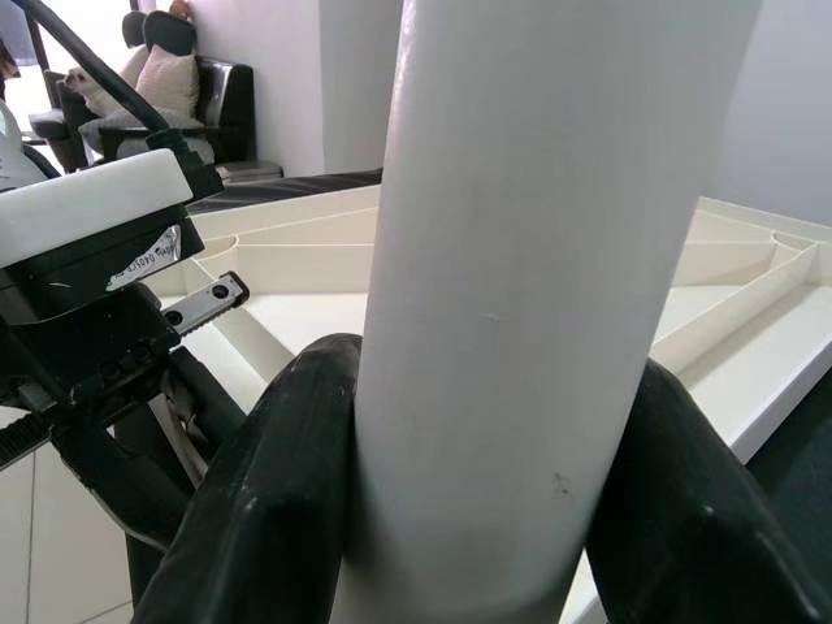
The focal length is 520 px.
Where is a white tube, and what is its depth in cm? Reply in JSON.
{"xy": [555, 124], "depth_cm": 5.2}
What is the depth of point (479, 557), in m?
0.061
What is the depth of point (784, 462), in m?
0.290
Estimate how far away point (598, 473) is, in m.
0.063
